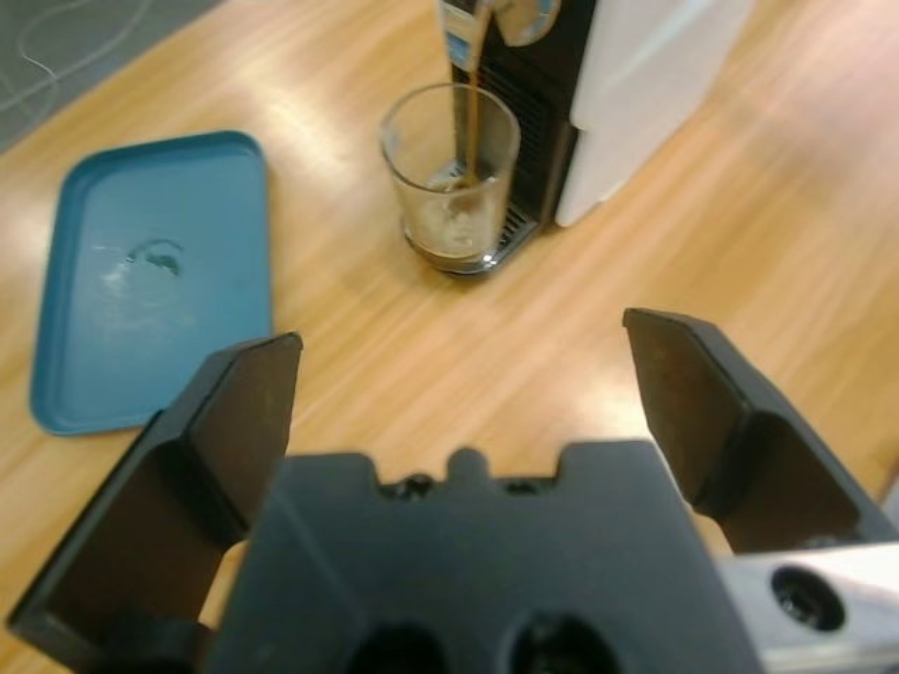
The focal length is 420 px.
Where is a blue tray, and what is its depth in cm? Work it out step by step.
Location: (158, 273)
Opposite edges: (45, 286), (269, 279)
Apparent size = sqrt((269 - 45)**2 + (286 - 279)**2) = 224 px
Real size ~ 16.9 cm
Distance = focal length * real size / apparent size = 420 * 16.9 / 224 = 31.7 cm
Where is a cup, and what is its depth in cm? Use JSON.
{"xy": [460, 216], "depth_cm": 23.9}
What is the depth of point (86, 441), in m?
0.282
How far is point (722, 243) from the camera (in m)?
0.320
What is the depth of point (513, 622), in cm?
4.0
